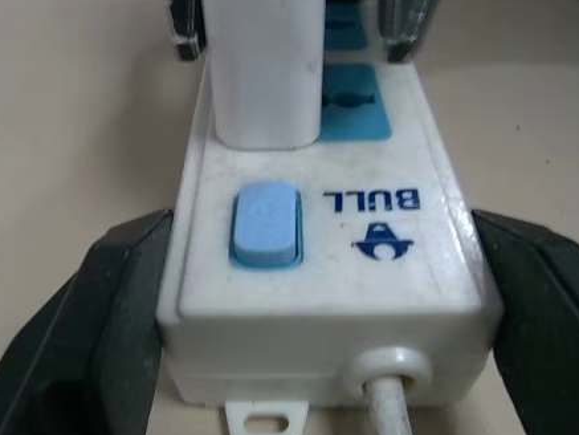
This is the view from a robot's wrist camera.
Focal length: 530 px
**Question:** Say the depth of the spot at (x=58, y=300). Use meters.
**Answer:** 0.070 m.

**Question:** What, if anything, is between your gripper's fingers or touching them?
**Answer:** A white power strip

**Question:** What's the camera depth reading for the white charger located at (x=259, y=17) in meters?
**Answer:** 0.088 m.

**Question:** am i right that the spot at (x=521, y=129) is further from camera than the spot at (x=396, y=36)
Yes or no?
**Answer:** Yes.

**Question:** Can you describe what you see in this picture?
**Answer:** A white BULL power strip with a blue button, blue socket areas and a white cord lies on a pale surface between black gripper fingers, with a white block-shaped item standing on it and two dark gripper-like parts near the top edge.

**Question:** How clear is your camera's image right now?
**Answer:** The image is slightly soft and grainy, with dim, even lighting, but the main object is easy to make out.

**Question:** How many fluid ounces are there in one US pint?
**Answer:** 16 fluid ounces

**Question:** Work out how far the spot at (x=208, y=211) is from the camera's viewpoint. Use meters.
**Answer:** 0.101 m.

